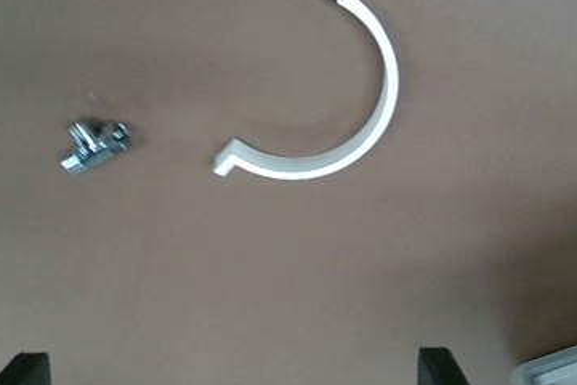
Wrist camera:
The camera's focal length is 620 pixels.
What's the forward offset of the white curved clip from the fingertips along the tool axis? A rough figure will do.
It's 0.34 m.
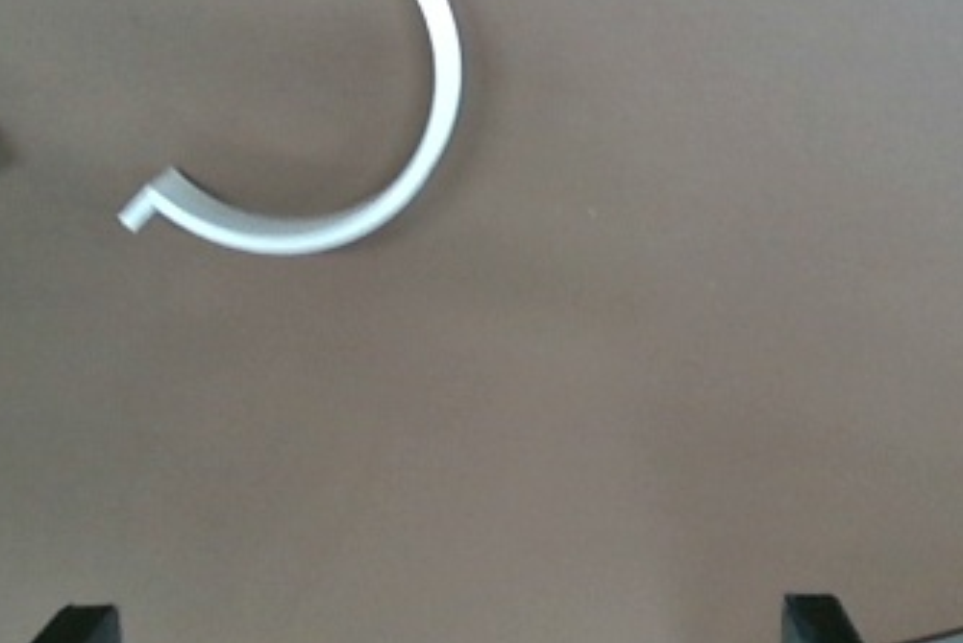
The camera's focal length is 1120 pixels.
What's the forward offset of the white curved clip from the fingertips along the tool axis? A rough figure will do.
It's 0.33 m.
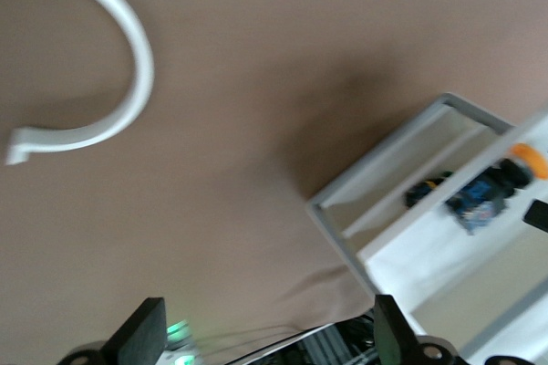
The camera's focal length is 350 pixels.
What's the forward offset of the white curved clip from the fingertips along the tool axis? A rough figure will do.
It's 0.16 m.
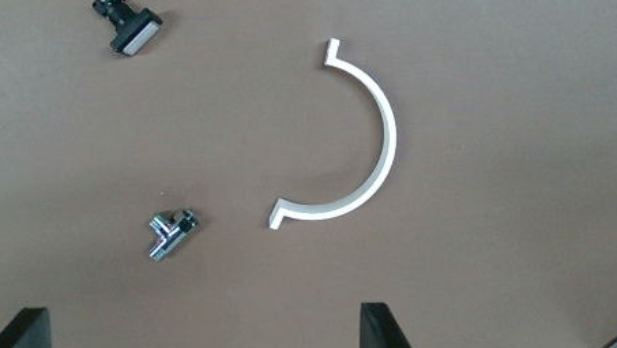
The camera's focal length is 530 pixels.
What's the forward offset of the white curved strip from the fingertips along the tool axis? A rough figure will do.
It's 0.35 m.
